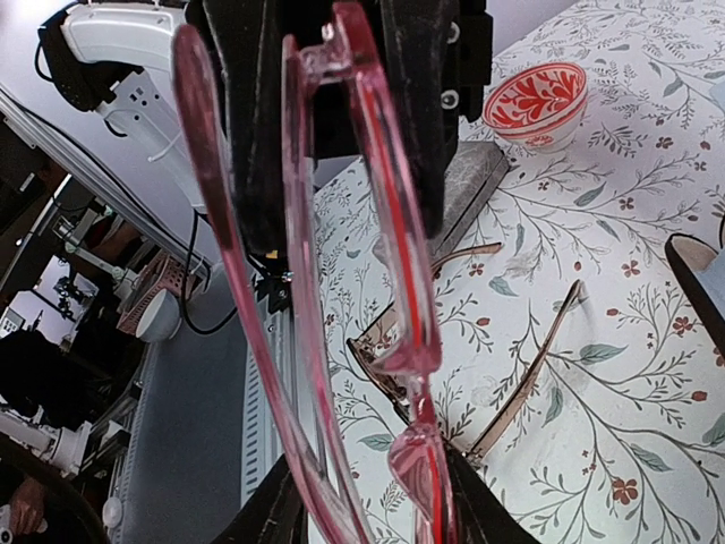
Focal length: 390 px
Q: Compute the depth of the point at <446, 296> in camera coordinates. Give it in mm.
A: 327
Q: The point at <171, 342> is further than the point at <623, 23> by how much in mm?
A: 333
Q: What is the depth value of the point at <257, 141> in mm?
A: 68
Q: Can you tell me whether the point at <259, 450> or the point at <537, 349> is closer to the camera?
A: point at <537, 349>
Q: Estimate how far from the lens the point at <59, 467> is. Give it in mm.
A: 646
